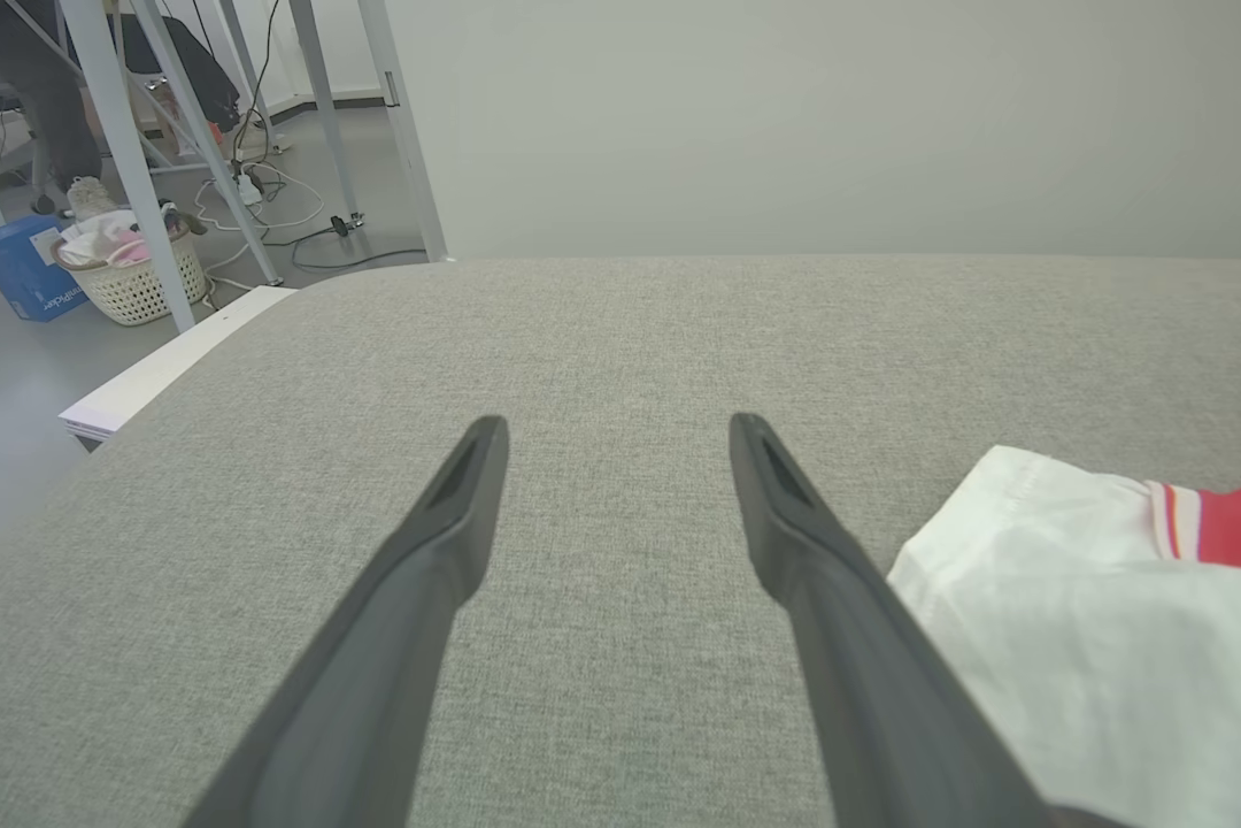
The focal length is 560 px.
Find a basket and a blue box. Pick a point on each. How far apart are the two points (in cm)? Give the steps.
Basket: at (123, 289), depth ≈ 111.4 cm
Blue box: at (41, 291), depth ≈ 120.8 cm
Gap in the image plane ≈ 28.1 cm
Depth gap = 120.8 - 111.4 = 9.4 cm
Distance = sqrt(gap in the image plane^2 + depth gap^2) = sqrt(28.1^2 + 9.4^2) = 29.6 cm
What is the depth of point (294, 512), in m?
0.23
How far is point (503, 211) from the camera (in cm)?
66.2
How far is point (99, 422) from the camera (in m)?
0.63
